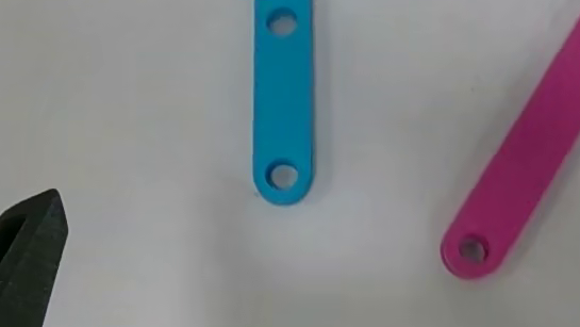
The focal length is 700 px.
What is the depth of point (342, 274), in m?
0.209
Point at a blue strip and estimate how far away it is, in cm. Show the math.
Position in the image: (284, 21)
Edge pixels: (254, 32), (313, 32)
Span in pixels = 313 − 254 = 59 px
Real span ≈ 1.8 cm
Depth = focal length × real span ÷ span in pixels = 700 × 1.8 ÷ 59 = 21.4 cm
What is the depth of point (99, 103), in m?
0.228
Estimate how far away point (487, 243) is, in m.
0.198
